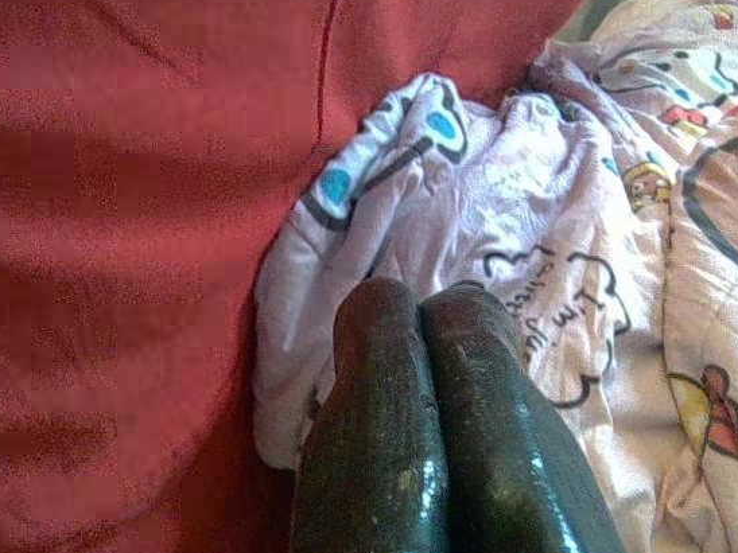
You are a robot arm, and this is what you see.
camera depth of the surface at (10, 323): 6.7 inches.
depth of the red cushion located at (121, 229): 7.4 inches.
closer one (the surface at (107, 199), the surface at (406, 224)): The surface at (107, 199).
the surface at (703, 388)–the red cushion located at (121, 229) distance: 13.1 inches.
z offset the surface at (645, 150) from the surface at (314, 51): 10.0 inches.
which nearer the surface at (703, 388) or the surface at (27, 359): The surface at (27, 359).
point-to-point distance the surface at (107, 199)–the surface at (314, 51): 4.6 inches.
